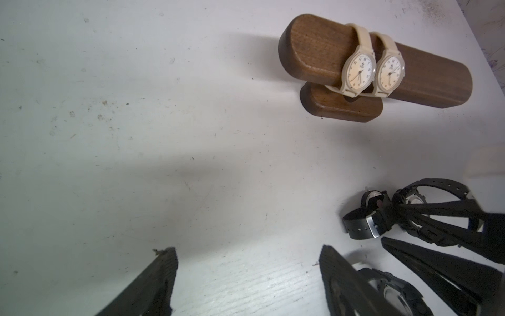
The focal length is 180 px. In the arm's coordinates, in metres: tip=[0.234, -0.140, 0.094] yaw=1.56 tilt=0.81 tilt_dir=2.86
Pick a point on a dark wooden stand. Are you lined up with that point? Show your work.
Dark wooden stand: pixel (426, 79)
Where the gripper would land, going straight down: (226, 237)
Error right in the picture ≈ 0.203 m
Error up in the picture ≈ 0.153 m
Picture right, in the arm's axes = (cos(yaw), sin(yaw)) = (cos(1.56), sin(1.56)) = (0.011, 1.000)
Picture up, in the arm's axes = (-sin(yaw), cos(yaw)) = (-1.000, 0.011)
Move = error right × picture right + error up × picture up = 0.203 × (0.011, 1.000) + 0.153 × (-1.000, 0.011) = (-0.151, 0.205) m
New position = tip + move = (0.234, -0.140) + (-0.151, 0.205) = (0.083, 0.065) m
Distance to move = √((-0.151)² + 0.205²) = 0.255 m
Lined up (within 0.02 m)? 0.255 ≥ 0.02, so no
